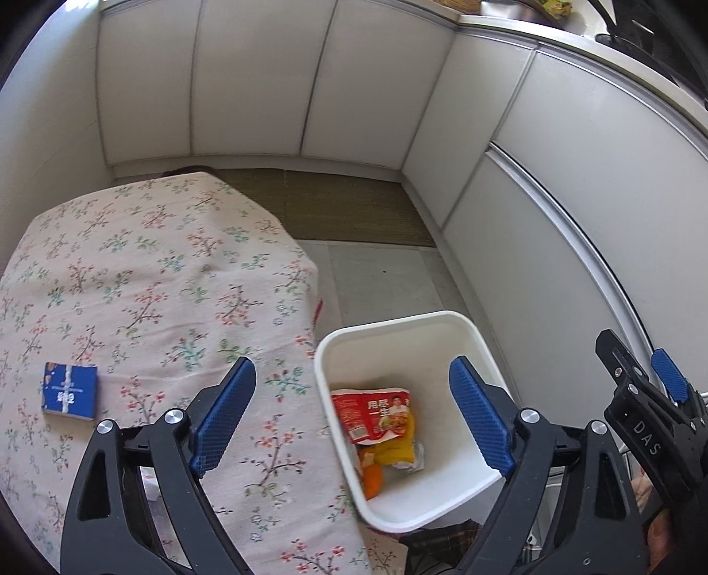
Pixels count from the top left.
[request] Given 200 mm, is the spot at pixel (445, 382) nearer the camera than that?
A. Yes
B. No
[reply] B. No
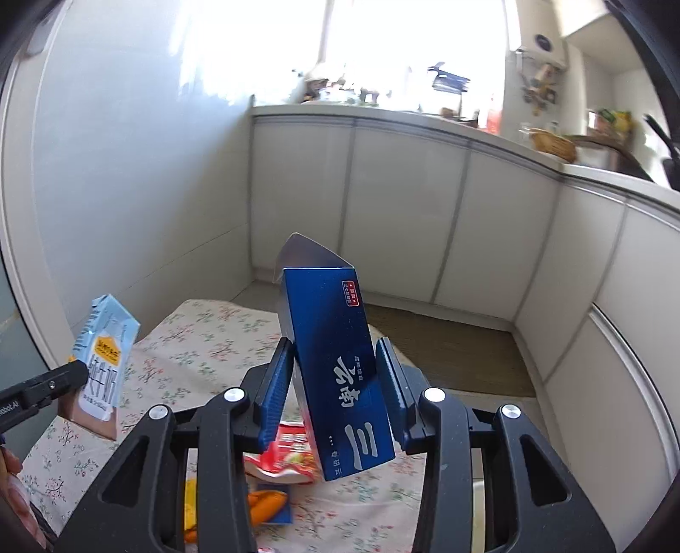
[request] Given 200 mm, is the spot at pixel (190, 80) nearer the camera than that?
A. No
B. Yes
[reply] A. No
